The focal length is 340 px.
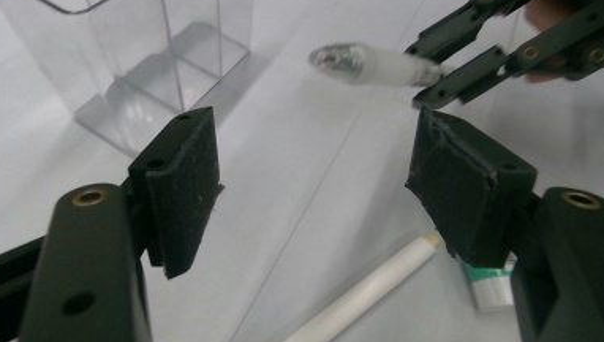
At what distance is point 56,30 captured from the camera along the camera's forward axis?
5.34 inches

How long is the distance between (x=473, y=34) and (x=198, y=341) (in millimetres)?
191

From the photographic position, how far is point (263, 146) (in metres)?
0.23

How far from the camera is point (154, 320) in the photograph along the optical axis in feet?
0.54

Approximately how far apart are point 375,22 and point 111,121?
0.24m

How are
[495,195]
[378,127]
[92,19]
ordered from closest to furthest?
1. [495,195]
2. [92,19]
3. [378,127]

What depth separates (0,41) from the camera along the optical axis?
237 millimetres

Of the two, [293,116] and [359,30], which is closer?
[293,116]

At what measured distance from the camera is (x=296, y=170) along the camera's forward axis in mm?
221

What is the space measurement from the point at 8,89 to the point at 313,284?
0.762ft

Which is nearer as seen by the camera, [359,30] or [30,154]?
[30,154]

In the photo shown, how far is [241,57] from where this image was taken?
263 mm

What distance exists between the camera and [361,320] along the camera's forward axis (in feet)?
0.60

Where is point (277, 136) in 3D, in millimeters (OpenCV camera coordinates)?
(-17, -23, 233)

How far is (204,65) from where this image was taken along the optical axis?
0.718 feet

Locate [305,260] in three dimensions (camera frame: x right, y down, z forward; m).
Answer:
(0.002, 0.050, 0.193)

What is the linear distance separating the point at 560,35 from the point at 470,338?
0.498ft

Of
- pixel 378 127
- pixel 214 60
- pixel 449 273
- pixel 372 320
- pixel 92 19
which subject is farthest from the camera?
pixel 378 127

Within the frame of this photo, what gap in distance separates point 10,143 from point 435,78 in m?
0.24

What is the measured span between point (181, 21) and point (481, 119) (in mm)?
230

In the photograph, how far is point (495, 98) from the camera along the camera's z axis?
11.36 inches

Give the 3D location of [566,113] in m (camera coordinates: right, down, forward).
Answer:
(0.224, -0.049, 0.294)

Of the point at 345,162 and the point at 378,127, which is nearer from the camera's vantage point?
the point at 345,162
